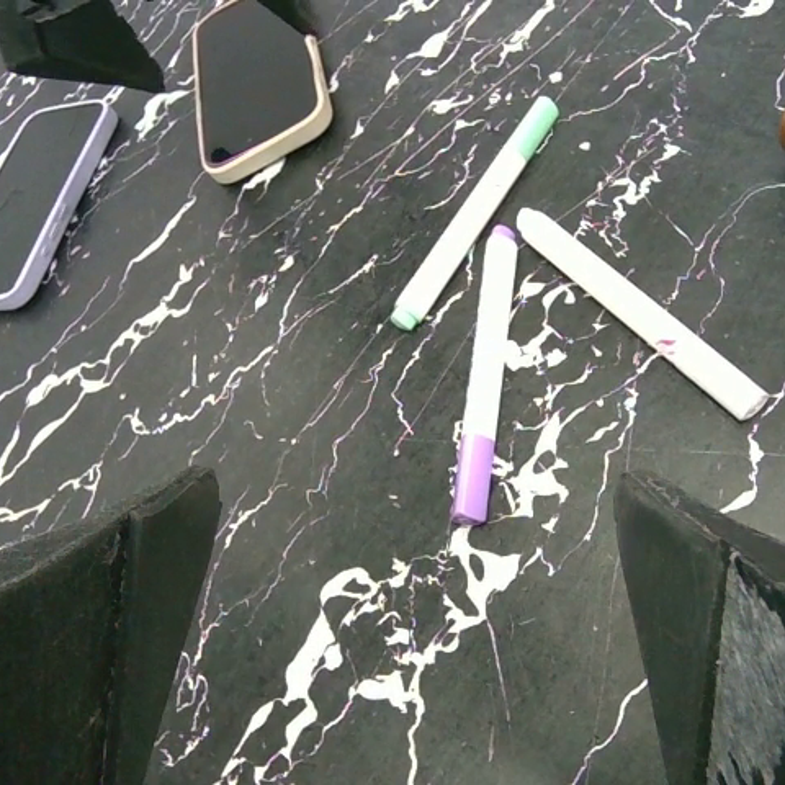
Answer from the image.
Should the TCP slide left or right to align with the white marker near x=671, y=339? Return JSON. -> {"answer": "right"}
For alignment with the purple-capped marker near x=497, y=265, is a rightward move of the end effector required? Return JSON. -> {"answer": true}
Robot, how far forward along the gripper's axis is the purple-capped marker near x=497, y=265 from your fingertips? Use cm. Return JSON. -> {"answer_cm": 14.0}
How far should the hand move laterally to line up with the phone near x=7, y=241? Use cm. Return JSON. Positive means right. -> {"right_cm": -24.7}
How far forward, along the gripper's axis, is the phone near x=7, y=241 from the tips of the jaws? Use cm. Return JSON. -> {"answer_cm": 25.6}
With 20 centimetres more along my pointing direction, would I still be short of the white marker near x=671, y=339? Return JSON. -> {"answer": false}
